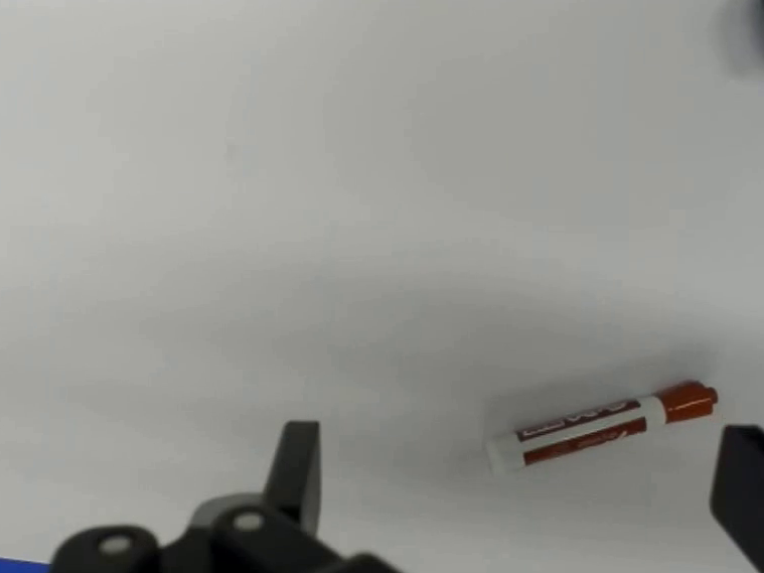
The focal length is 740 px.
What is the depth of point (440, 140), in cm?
32.7
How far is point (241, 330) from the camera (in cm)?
35.4
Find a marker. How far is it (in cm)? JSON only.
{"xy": [570, 434], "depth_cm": 38.0}
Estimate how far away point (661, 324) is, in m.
0.371
